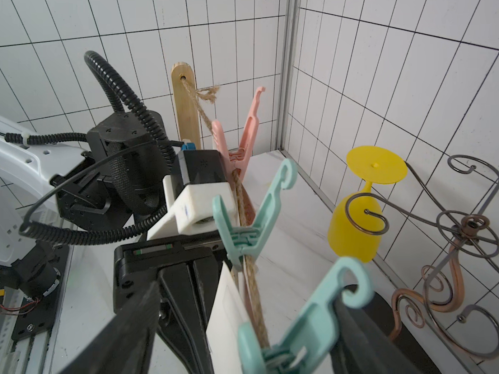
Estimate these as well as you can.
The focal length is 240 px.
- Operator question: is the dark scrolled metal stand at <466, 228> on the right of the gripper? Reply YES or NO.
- YES.
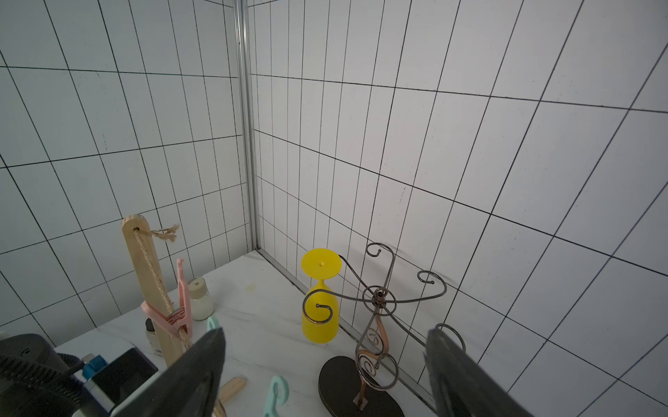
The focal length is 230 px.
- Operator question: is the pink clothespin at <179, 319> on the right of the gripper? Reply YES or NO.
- NO.
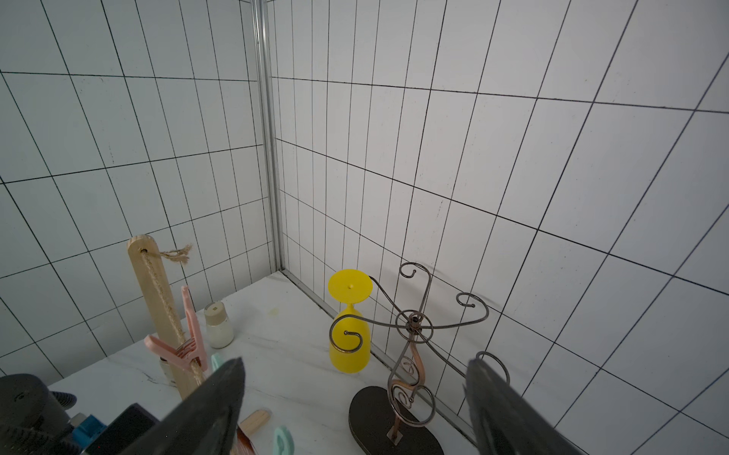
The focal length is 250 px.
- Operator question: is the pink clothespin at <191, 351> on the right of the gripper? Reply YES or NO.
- NO.
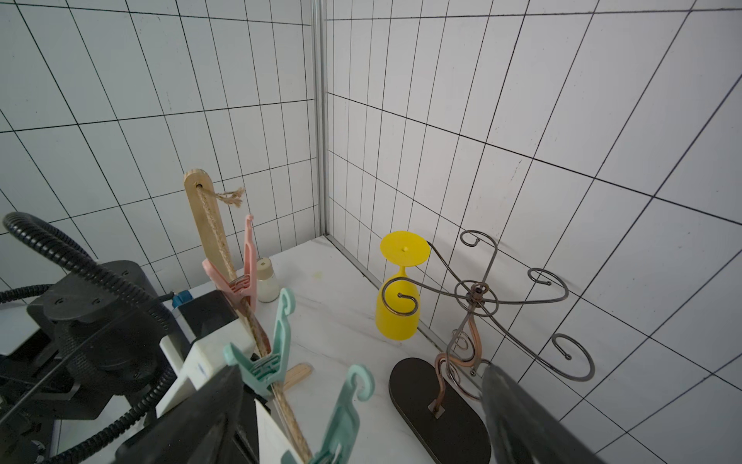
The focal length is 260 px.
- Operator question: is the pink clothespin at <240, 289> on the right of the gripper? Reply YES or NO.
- NO.
